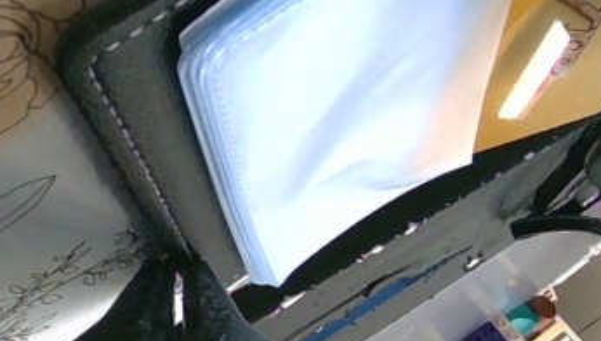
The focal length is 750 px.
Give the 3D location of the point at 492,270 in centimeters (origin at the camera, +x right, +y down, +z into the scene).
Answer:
(10.6, 5.7, 44.3)

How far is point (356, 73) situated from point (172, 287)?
0.152ft

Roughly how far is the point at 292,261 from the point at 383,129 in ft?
0.124

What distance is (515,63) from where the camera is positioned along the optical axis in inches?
5.68

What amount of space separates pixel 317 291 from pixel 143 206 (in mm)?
132

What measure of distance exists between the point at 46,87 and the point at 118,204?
36 millimetres

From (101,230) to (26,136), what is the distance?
3.4cm

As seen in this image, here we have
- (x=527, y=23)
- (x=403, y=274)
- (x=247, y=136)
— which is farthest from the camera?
(x=403, y=274)

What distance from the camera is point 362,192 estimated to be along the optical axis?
149mm

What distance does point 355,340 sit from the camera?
34.6 centimetres

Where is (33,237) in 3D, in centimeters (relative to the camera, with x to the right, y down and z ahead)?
(-4.1, 1.0, 10.9)

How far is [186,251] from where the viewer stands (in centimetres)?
13.2

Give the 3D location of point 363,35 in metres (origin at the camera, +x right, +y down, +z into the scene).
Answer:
(0.008, -0.018, 0.105)

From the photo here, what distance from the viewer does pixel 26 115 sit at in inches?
3.42

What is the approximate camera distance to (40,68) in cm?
8.2

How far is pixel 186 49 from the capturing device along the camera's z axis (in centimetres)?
8.6

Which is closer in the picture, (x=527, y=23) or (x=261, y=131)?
(x=261, y=131)

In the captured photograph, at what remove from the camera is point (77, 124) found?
95 mm

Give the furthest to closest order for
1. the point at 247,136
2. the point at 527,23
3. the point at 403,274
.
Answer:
the point at 403,274 → the point at 527,23 → the point at 247,136

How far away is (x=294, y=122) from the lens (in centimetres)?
11.2

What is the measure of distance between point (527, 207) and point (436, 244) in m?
0.069

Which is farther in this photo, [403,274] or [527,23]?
[403,274]
